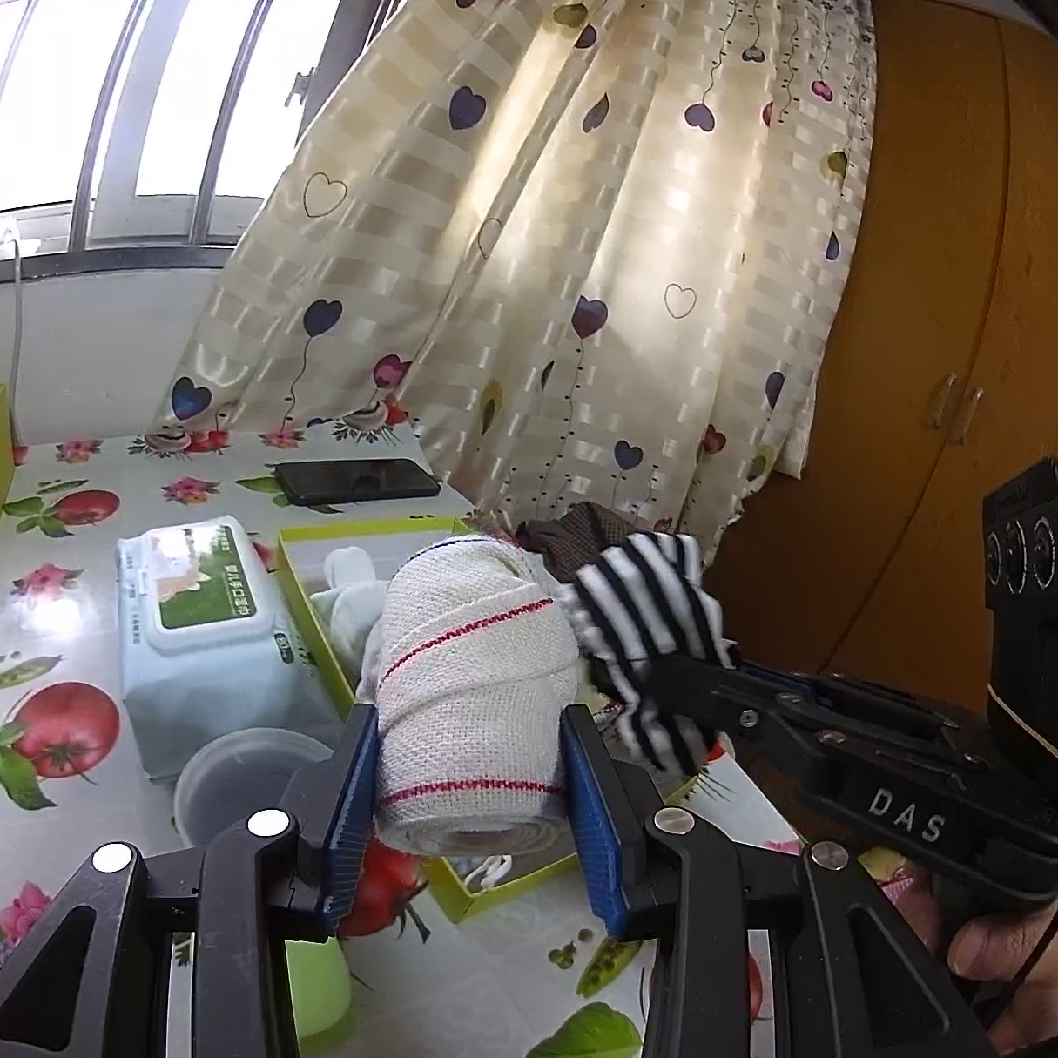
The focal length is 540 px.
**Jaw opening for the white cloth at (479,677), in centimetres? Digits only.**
4

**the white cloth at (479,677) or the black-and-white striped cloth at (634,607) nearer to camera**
white cloth

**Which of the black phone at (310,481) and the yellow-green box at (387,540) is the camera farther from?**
black phone

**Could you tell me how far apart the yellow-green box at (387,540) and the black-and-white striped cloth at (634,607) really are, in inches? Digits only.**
11

